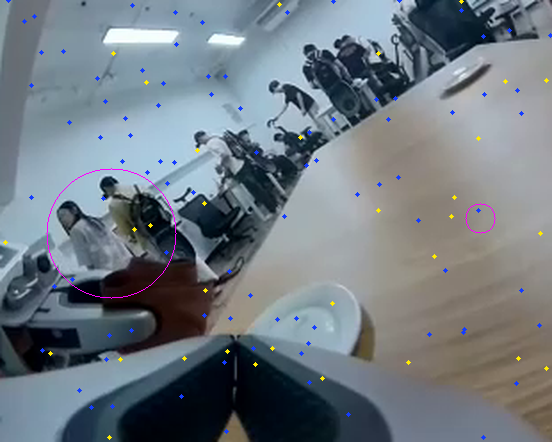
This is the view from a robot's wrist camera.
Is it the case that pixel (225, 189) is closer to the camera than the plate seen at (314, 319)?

no

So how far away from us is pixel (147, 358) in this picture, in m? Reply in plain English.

It's 0.08 m away.

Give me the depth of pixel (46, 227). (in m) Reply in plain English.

The depth is 2.16 m.

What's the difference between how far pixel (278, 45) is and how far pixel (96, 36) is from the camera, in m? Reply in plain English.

Pixel (278, 45) is farther by 2.05 m.

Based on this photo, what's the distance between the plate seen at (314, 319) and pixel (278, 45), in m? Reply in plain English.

Around 5.15 m.

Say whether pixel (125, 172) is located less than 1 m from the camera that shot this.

no

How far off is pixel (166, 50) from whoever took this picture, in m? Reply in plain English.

Around 3.44 m.

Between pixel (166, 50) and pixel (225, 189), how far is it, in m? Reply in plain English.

roughly 2.36 m

